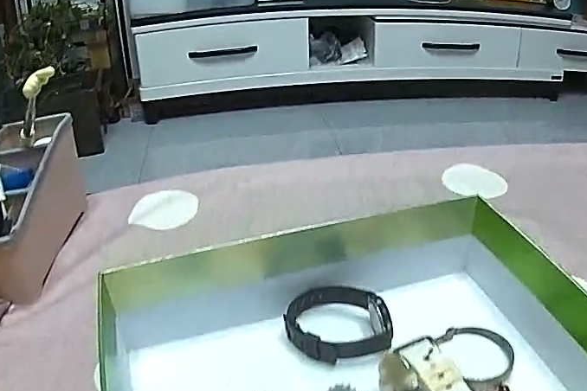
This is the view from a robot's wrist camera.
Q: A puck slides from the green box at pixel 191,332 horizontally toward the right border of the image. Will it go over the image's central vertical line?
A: Yes
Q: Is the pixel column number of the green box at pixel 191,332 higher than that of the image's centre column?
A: No
